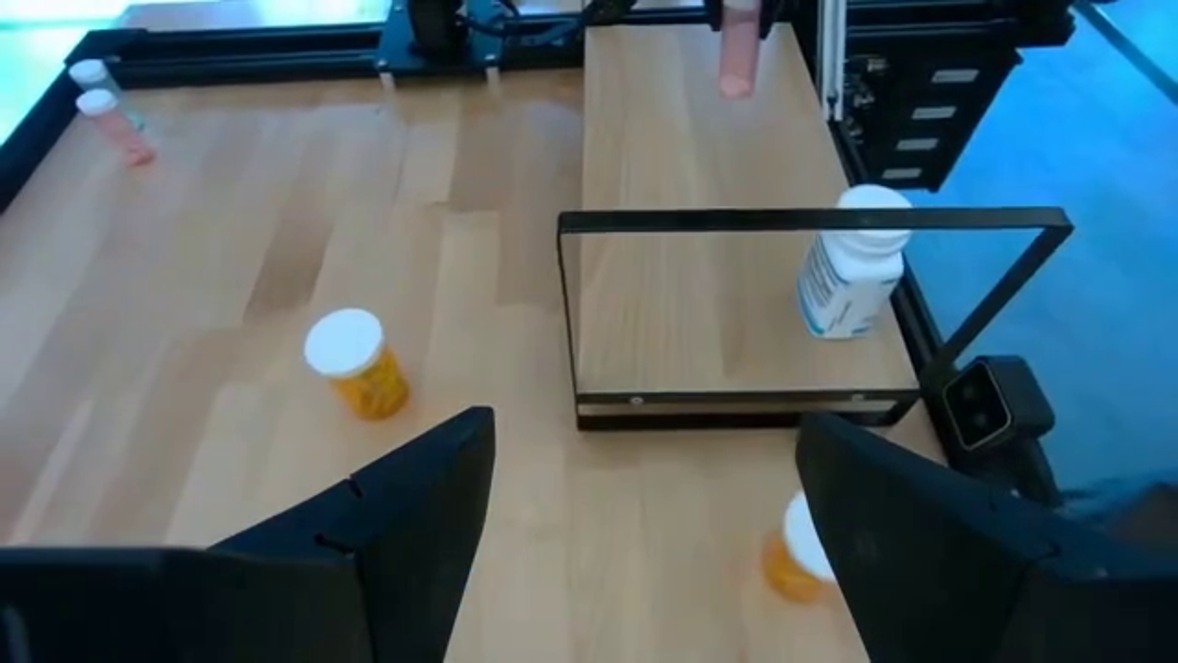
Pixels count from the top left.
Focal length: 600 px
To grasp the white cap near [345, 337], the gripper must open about 45 millimeters.
